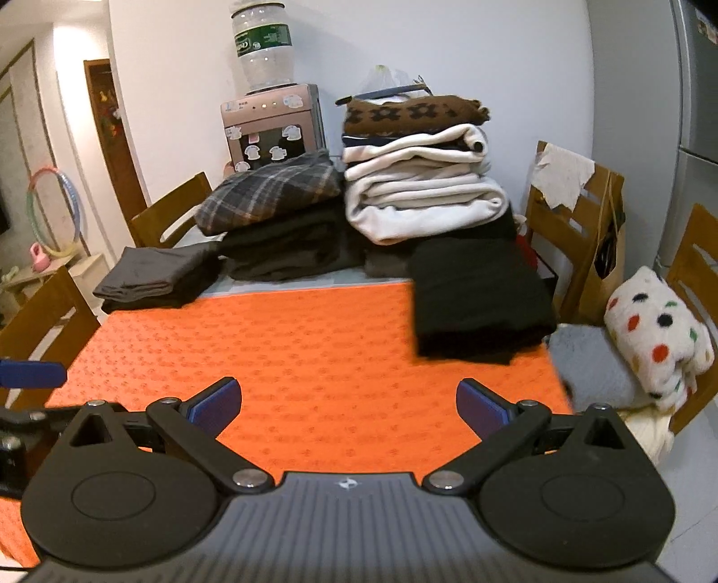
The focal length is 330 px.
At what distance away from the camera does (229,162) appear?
105.3cm

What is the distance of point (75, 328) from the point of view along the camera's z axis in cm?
61.6

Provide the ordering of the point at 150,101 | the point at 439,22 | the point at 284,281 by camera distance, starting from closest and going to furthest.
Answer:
the point at 284,281
the point at 439,22
the point at 150,101

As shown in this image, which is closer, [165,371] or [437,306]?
[437,306]

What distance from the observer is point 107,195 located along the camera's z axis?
7.914ft

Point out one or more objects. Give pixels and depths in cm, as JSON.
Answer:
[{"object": "brown door", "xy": [112, 135], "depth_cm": 251.8}]

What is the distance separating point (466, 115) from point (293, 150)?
611 mm

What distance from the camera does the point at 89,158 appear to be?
2.11 meters

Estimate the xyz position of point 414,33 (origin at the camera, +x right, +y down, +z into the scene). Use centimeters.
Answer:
(21.8, -88.3, 83.6)

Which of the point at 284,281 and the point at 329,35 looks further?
the point at 329,35

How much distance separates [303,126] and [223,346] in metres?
0.69

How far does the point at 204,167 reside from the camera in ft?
3.78

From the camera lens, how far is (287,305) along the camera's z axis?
1.766 ft

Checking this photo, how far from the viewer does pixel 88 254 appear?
2.48 m

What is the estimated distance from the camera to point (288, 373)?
16.44 inches

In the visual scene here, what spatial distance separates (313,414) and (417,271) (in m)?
0.24

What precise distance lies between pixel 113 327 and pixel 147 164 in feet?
3.12

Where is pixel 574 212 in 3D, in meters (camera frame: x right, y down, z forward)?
(0.720, -0.274, 0.862)
